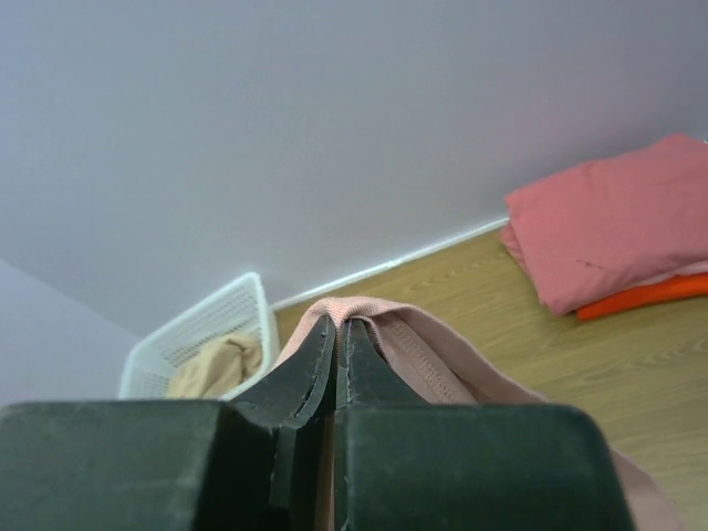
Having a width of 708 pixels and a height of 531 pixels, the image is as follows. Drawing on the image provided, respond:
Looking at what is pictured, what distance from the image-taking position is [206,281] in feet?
2.944

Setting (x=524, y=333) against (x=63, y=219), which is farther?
(x=63, y=219)

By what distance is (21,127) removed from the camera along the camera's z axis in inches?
24.67

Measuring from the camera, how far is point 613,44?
55.7 cm

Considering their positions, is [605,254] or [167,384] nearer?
[605,254]

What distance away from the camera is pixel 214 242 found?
812mm

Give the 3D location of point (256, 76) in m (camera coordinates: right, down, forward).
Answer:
(-0.134, -0.257, 0.583)

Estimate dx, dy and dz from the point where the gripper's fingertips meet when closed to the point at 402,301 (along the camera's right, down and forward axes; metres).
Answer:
(0.085, 0.038, 0.615)

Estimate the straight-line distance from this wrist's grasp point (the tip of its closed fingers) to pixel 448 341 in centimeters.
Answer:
3.7

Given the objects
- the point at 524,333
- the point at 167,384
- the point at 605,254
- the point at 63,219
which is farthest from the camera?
the point at 167,384

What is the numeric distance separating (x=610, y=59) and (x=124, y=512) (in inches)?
27.91

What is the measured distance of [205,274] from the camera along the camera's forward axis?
0.879 m

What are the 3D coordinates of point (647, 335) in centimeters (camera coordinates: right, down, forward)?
(36.0, 8.3, 53.4)

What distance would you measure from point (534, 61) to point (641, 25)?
0.420ft

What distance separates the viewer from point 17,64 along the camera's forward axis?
562mm

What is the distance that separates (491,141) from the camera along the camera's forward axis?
0.662 metres

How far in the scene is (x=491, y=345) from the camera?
2.064ft

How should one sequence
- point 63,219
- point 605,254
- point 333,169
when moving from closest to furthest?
point 605,254 < point 333,169 < point 63,219

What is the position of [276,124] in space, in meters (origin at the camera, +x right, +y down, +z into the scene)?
(-0.117, -0.210, 0.636)

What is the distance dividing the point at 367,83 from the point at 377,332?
0.534 metres

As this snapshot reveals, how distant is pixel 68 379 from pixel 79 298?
0.546 feet

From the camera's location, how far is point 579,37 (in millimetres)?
549

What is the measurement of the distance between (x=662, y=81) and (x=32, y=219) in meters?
1.014

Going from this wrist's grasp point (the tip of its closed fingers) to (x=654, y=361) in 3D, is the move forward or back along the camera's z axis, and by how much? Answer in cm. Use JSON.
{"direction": "forward", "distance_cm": 36.5}

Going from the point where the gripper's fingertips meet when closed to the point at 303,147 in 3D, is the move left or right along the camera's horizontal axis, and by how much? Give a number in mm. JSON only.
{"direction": "left", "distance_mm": 75}

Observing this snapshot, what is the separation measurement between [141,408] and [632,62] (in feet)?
2.363

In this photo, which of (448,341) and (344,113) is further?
(344,113)
